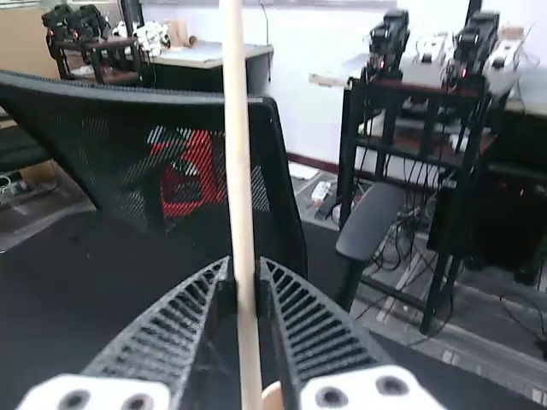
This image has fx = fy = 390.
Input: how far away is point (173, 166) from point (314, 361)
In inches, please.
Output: 15.8 in
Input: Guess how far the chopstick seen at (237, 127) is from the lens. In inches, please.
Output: 4.7 in
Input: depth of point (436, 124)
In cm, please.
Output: 111.6 cm
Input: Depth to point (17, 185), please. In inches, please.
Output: 82.1 in
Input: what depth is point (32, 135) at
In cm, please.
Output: 54.4 cm
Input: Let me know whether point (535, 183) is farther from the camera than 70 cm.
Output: yes
